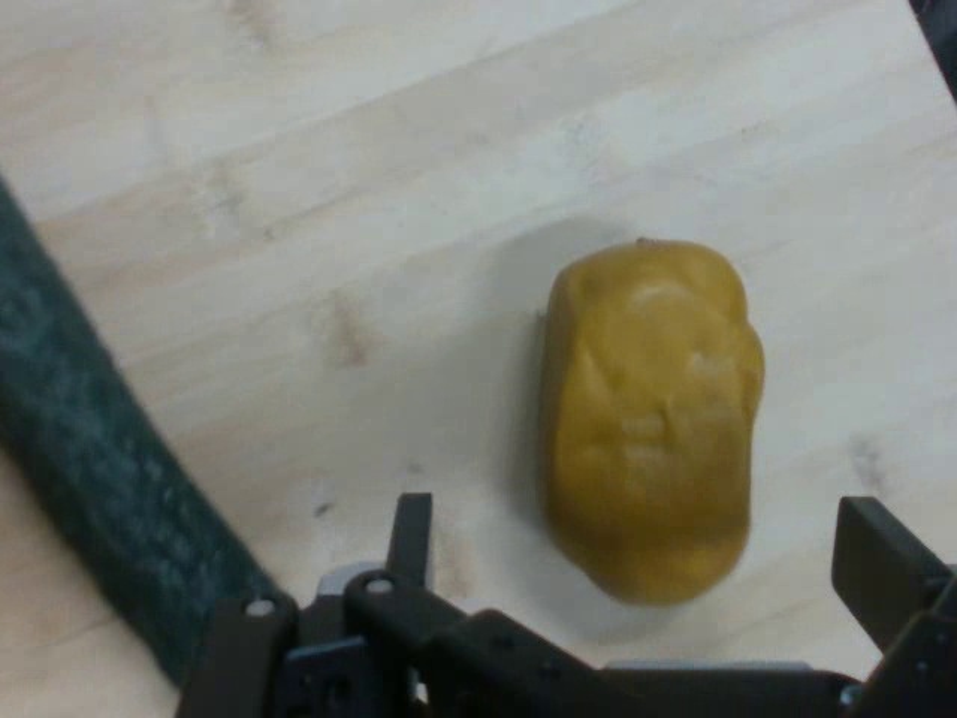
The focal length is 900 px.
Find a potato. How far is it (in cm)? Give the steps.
Location: (651, 416)
Edge pixels: (638, 604), (662, 241)
Size in pixels = sqrt((662 - 638)^2 + (604 - 241)^2) = 364 px
Physical size ≈ 9.3 cm
Distance = focal length * physical size / size in pixels = 900 * 9.3 / 364 = 23.0 cm
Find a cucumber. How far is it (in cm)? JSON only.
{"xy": [105, 480], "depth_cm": 22.7}
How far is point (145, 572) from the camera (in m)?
0.23
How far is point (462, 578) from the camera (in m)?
0.26
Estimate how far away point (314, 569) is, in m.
0.25
